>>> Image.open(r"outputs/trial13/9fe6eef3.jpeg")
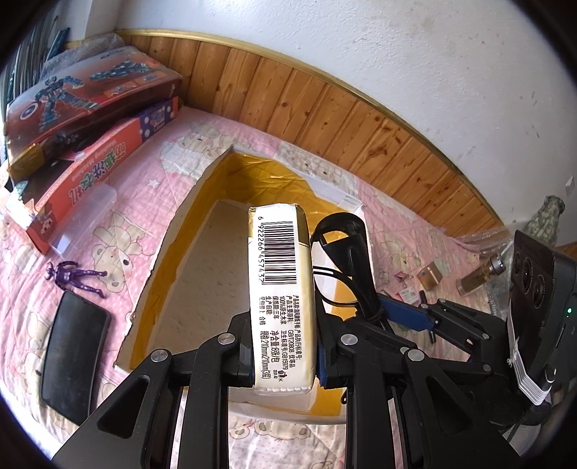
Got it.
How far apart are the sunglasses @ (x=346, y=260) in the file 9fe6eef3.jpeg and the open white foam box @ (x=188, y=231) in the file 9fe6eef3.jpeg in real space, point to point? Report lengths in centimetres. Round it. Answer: The actual distance between the sunglasses @ (x=346, y=260) in the file 9fe6eef3.jpeg and the open white foam box @ (x=188, y=231) in the file 9fe6eef3.jpeg is close to 20 cm.
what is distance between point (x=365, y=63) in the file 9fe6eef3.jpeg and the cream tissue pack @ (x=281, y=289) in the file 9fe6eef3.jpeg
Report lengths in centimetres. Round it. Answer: distance from point (x=365, y=63) in the file 9fe6eef3.jpeg to the cream tissue pack @ (x=281, y=289) in the file 9fe6eef3.jpeg is roughly 59 cm
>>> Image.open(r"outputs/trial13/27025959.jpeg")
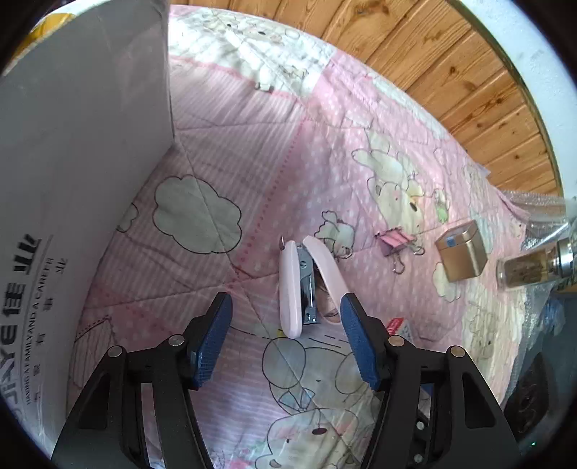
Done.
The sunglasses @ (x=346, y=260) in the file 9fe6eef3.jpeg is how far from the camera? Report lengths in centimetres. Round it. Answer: The camera is separated from the sunglasses @ (x=346, y=260) in the file 9fe6eef3.jpeg by 14 cm.
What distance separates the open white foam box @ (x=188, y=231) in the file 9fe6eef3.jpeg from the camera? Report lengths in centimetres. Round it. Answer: The open white foam box @ (x=188, y=231) in the file 9fe6eef3.jpeg is at a depth of 26 cm.
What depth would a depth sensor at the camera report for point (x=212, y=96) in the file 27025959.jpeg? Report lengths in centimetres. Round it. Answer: The estimated depth of point (x=212, y=96) in the file 27025959.jpeg from the camera is 16 cm.
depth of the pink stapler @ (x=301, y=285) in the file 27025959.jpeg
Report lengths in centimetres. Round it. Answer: The z-distance from the camera to the pink stapler @ (x=301, y=285) in the file 27025959.jpeg is 13 cm.
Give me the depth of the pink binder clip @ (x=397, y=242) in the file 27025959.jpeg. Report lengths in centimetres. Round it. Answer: Along the camera's viewing axis, the pink binder clip @ (x=397, y=242) in the file 27025959.jpeg is 17 cm out.
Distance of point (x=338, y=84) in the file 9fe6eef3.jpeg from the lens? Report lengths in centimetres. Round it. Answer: Seen from the camera, point (x=338, y=84) in the file 9fe6eef3.jpeg lies at a depth of 45 cm.
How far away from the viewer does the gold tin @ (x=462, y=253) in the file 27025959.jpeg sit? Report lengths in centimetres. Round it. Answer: The camera sees the gold tin @ (x=462, y=253) in the file 27025959.jpeg at a depth of 18 cm.
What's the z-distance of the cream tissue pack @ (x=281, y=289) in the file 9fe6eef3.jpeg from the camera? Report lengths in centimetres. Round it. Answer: The z-distance from the camera to the cream tissue pack @ (x=281, y=289) in the file 9fe6eef3.jpeg is 8 cm.
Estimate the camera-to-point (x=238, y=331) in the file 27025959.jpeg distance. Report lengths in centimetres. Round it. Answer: Seen from the camera, point (x=238, y=331) in the file 27025959.jpeg lies at a depth of 12 cm.
